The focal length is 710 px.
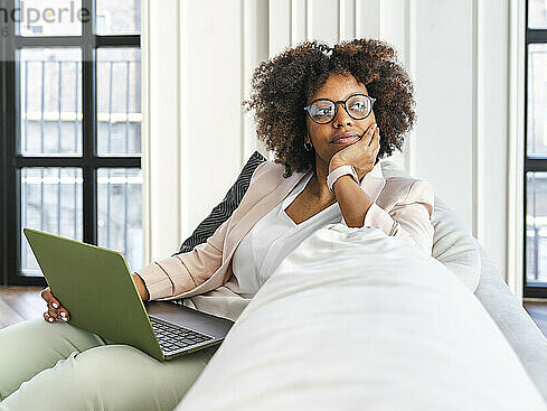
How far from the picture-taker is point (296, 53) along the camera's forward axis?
1.99 meters

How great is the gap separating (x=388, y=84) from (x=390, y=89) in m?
0.01

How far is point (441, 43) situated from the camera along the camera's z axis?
11.6ft

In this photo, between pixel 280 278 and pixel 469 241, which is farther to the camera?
pixel 469 241

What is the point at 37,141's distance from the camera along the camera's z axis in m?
4.59

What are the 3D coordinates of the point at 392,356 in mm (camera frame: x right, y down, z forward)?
(69, 88, 413)

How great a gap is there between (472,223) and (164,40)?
185 cm

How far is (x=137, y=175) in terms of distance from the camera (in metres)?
4.60

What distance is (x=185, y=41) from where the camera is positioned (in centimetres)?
371

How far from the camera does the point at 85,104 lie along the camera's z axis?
4.53m

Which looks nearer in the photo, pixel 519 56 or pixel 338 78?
pixel 338 78

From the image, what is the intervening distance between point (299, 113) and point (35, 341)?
94 centimetres

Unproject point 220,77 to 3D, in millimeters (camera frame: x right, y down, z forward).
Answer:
(-277, -671, 3714)

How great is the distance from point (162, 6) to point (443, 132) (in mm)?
1603

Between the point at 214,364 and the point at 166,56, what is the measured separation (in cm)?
341

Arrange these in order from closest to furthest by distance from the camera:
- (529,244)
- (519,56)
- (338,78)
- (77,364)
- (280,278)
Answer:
(280,278)
(77,364)
(338,78)
(519,56)
(529,244)

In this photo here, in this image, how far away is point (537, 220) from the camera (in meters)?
4.21

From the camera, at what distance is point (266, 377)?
419 millimetres

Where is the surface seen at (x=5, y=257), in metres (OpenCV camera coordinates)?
(-1.75, 0.34, 4.58)

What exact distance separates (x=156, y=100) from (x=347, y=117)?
2083 millimetres

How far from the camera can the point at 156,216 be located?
3.77 m

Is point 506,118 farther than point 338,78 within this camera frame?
Yes

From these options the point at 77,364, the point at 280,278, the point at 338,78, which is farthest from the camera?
the point at 338,78
